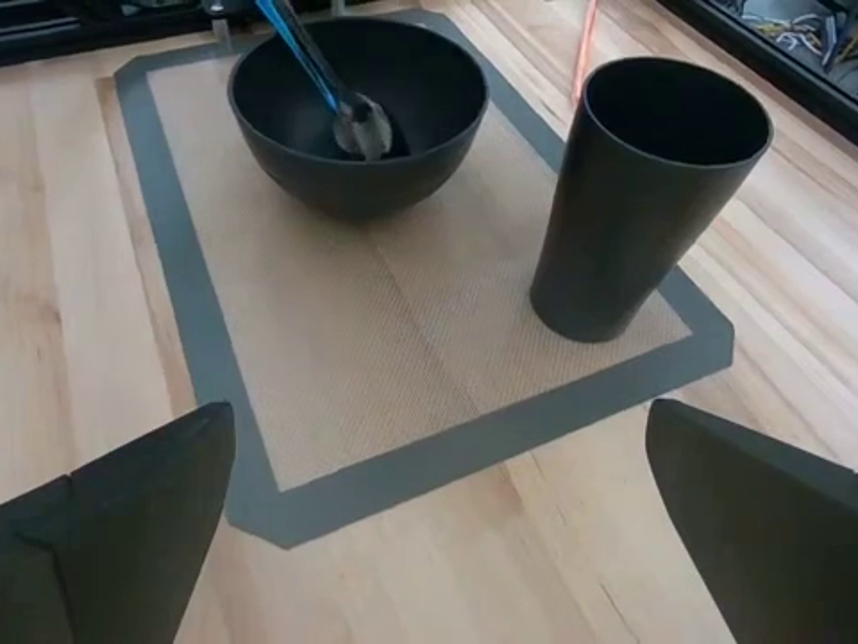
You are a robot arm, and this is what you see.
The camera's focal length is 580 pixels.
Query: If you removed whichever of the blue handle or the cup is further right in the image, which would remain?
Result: The blue handle
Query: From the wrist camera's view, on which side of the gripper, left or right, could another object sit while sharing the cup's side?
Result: Right
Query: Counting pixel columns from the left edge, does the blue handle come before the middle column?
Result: Yes
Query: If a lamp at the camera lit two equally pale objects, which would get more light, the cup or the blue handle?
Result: The cup
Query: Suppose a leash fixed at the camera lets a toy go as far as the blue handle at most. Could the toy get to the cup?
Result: Yes
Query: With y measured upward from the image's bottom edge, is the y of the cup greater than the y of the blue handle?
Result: No
